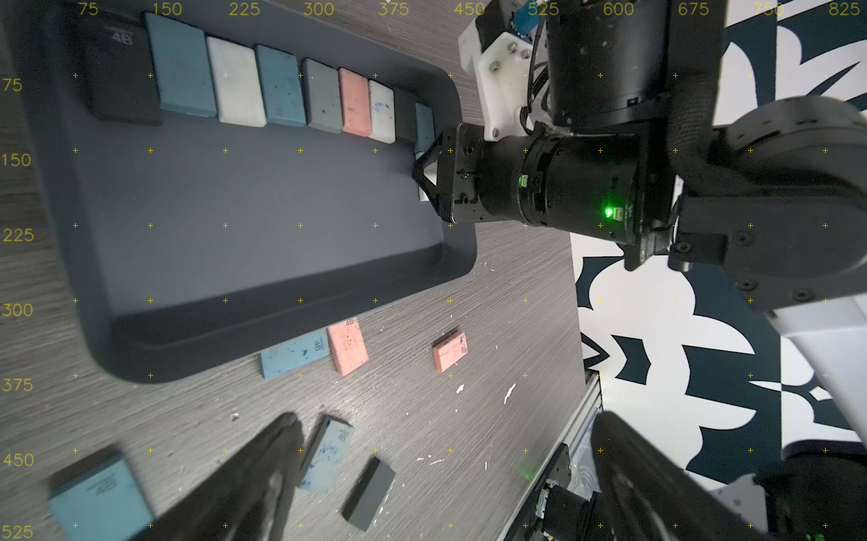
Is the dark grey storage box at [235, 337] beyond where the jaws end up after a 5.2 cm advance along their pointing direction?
yes
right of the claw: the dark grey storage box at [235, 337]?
no
